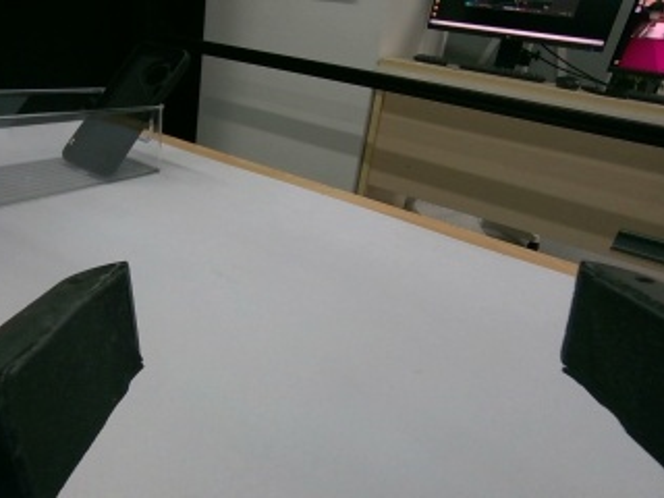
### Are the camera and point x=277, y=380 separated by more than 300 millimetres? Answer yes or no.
No

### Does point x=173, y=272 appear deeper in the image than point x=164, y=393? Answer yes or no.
Yes

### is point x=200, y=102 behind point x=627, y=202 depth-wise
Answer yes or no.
Yes

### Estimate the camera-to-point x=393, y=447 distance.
208 millimetres or so.

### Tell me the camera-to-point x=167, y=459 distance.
Maybe 181 millimetres.

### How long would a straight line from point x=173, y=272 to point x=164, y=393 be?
approx 117 millimetres

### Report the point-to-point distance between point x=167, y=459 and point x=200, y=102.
My estimate is 1834 millimetres.

